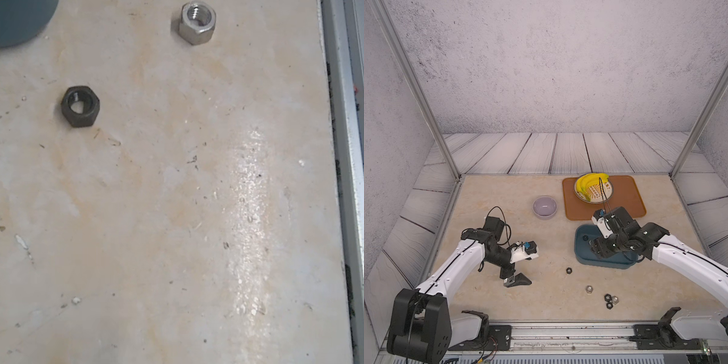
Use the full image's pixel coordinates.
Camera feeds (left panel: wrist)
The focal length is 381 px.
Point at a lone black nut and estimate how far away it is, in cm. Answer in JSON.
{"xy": [81, 109], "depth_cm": 23.2}
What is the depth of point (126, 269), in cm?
20.8
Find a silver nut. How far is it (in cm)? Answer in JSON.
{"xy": [197, 21], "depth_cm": 26.2}
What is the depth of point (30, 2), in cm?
20.9
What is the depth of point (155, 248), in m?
0.214
